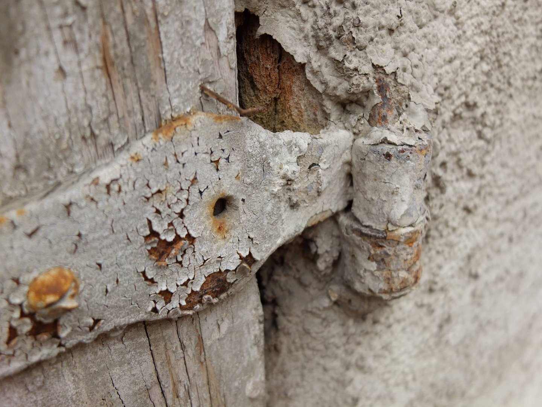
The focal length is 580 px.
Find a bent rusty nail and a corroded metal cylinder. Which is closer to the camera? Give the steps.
Bent rusty nail: pixel (230, 103), depth ≈ 19.0 cm
Corroded metal cylinder: pixel (390, 178), depth ≈ 21.3 cm
Depths: 19.0 < 21.3
Closer: bent rusty nail
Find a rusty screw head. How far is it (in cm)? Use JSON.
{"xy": [52, 293], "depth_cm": 16.8}
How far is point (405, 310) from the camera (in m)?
0.28
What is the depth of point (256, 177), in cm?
19.8
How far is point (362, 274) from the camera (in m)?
0.23
